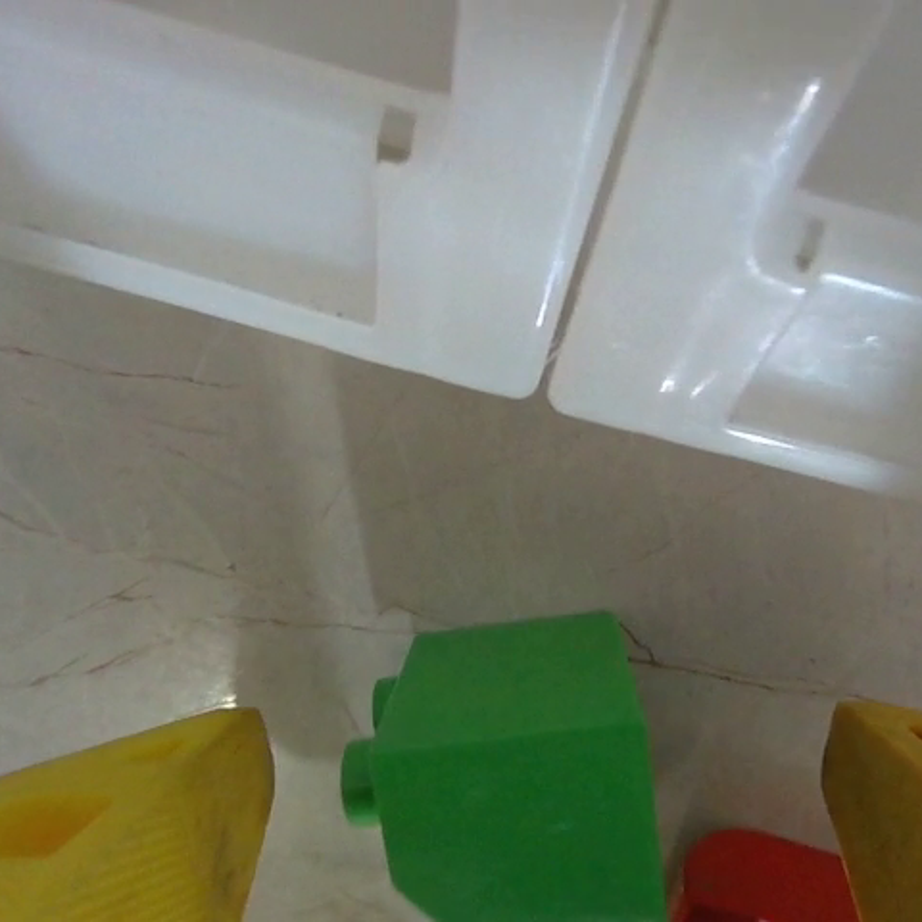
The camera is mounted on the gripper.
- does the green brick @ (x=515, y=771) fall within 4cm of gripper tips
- Yes
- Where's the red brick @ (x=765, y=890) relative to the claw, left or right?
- Right
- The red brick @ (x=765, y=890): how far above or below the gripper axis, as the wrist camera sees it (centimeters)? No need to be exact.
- Down 2cm
